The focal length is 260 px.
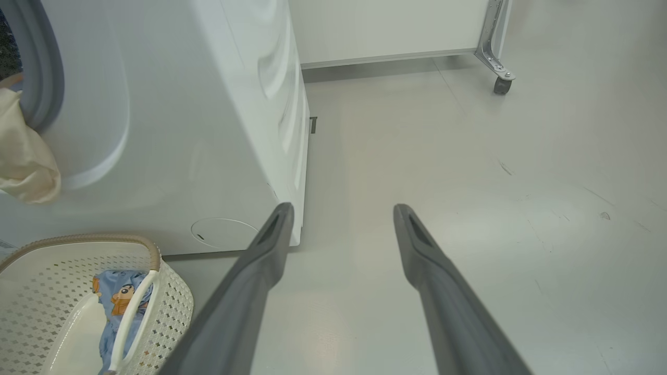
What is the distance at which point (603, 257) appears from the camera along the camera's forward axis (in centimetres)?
40.3

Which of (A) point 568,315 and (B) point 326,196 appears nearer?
(A) point 568,315

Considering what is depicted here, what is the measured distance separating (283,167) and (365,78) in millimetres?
630

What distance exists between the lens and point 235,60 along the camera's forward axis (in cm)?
23.7

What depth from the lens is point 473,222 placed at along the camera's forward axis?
47.1cm

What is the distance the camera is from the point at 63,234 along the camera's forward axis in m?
0.387

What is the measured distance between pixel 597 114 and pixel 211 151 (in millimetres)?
908

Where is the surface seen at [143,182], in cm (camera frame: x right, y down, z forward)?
(-22.5, -0.4, 30.3)

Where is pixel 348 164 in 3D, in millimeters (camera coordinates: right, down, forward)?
(40, -50, 602)

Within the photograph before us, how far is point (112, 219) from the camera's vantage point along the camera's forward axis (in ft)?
1.176

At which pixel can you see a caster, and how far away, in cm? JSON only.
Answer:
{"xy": [499, 83], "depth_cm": 72.1}

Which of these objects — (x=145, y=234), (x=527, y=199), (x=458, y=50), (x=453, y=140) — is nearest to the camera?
(x=145, y=234)

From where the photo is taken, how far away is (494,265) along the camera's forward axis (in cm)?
41.4

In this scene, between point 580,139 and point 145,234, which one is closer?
point 145,234

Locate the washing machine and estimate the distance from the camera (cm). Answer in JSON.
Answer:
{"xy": [183, 130], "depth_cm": 25.1}

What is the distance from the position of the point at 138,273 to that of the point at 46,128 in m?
0.245

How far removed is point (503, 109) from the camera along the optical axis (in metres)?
0.686

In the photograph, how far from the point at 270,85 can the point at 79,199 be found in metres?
0.289

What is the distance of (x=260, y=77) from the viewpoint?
1.016 feet
